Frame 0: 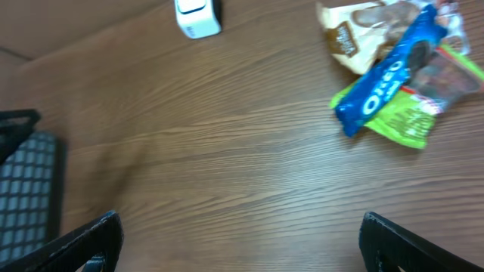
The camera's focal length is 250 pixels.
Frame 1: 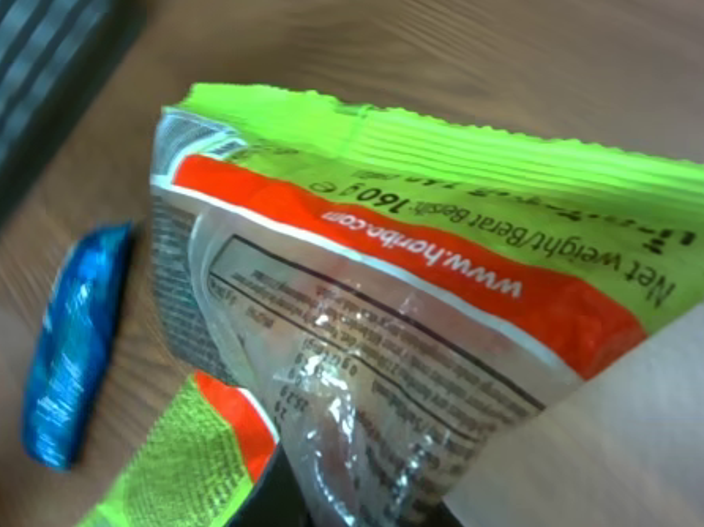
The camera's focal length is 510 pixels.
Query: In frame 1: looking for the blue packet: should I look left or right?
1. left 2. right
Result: 1. left
